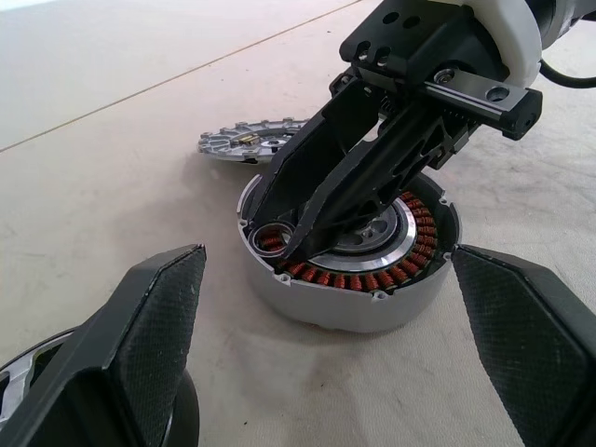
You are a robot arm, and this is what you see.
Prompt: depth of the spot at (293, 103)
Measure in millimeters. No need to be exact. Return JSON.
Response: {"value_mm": 285}

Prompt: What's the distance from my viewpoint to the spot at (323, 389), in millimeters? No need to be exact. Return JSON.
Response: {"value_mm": 132}

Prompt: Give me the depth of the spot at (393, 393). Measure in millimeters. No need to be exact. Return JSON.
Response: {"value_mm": 131}

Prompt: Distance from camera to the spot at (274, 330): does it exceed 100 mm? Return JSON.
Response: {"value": true}

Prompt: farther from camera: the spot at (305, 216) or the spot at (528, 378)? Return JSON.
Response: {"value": "spot at (305, 216)"}

